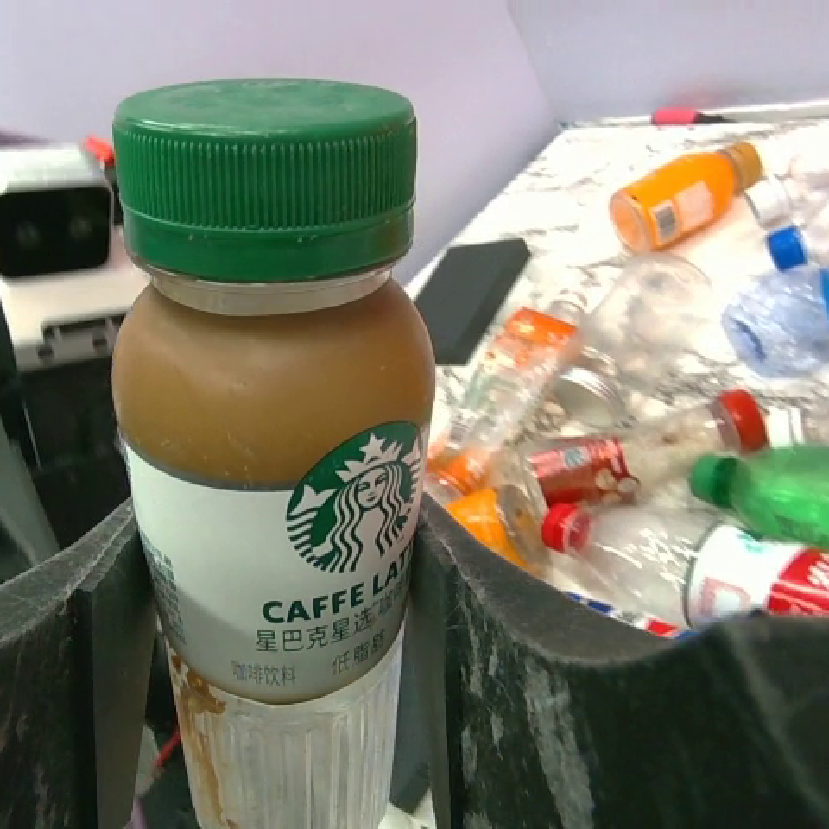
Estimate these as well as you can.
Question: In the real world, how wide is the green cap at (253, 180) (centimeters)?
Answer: 3.8 cm

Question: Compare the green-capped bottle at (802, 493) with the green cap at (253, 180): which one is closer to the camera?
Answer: the green cap

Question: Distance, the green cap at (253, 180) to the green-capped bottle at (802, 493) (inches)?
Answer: 15.2 in

